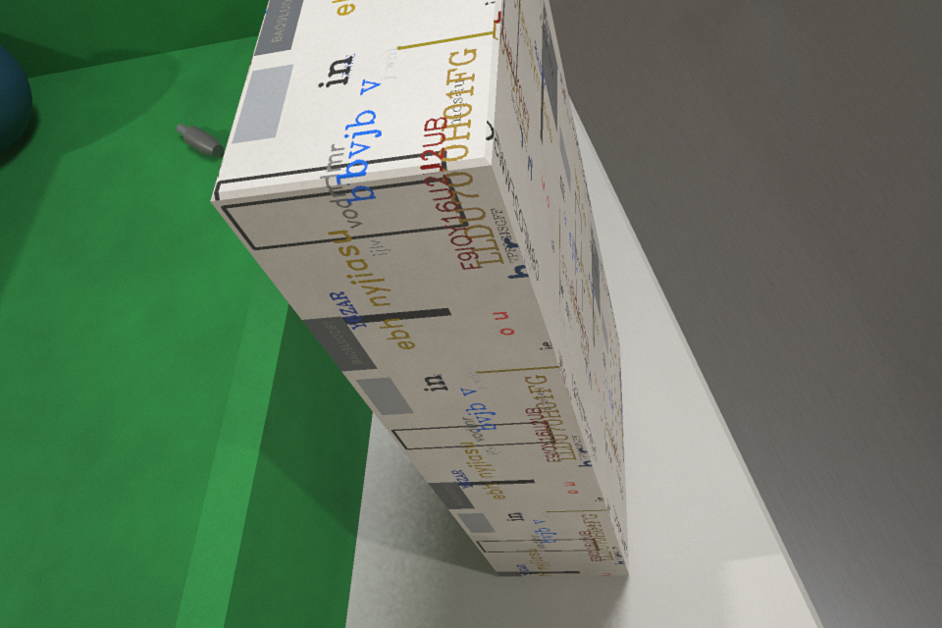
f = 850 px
Distance of the box seen at [444, 256] from the lens? Tell me briefly. -> It's roughly 12.7 cm from the lens.
Work out how far the plug seen at [200, 140] is from the camera's viewpoint. Tell me briefly. -> It's 41.1 cm away.
Distance of the surface at [723, 294] from the lens? Tell me briefly. -> Approximately 134.5 cm.
